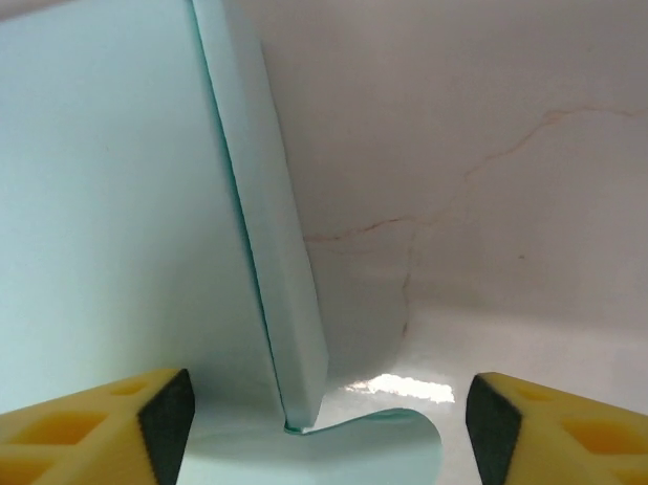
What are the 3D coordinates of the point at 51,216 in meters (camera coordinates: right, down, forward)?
(-0.061, -0.006, 0.092)

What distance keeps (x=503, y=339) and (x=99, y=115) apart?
125 millimetres

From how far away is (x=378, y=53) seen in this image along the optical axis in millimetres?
117

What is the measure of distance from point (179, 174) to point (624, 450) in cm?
9.5

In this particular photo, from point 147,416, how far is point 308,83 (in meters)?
0.095

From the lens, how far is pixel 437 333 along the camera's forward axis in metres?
0.129

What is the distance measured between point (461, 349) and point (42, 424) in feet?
0.358

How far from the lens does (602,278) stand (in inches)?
4.73

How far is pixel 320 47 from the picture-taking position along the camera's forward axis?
0.388 ft

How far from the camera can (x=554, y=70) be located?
0.112 m

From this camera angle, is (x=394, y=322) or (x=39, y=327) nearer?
(x=39, y=327)

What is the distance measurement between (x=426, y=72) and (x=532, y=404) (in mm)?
89

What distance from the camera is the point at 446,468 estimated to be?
0.450 ft

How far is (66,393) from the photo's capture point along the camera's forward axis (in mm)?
98

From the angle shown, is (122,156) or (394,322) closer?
(122,156)

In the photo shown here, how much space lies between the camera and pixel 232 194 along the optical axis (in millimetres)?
88

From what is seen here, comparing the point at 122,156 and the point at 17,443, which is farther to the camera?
the point at 122,156

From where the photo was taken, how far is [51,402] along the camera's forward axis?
0.241 feet

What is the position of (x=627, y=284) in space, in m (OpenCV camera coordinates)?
(0.089, 0.012, 0.120)

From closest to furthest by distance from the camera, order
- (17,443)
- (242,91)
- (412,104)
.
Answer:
1. (17,443)
2. (242,91)
3. (412,104)

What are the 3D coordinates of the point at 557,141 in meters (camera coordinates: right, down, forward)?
(0.066, -0.028, 0.115)

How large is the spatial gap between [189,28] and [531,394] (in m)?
0.097

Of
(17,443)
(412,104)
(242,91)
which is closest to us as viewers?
(17,443)
